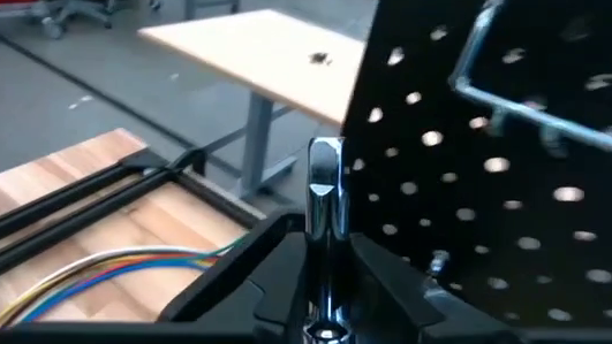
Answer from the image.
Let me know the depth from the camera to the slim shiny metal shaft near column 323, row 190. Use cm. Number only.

9.3

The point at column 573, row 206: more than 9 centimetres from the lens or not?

yep

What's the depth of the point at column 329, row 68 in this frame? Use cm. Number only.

123.9

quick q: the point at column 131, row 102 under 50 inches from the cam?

nope

